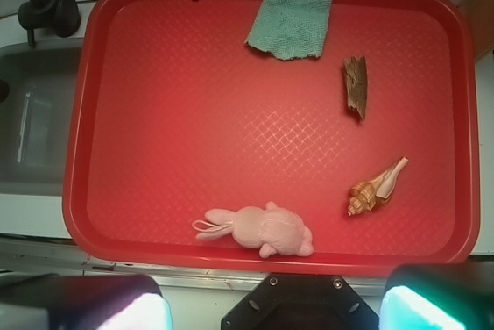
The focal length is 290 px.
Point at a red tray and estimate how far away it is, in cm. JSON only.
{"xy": [175, 102], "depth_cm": 30.7}
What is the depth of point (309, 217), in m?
0.294
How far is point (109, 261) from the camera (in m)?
0.292
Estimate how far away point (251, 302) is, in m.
0.261
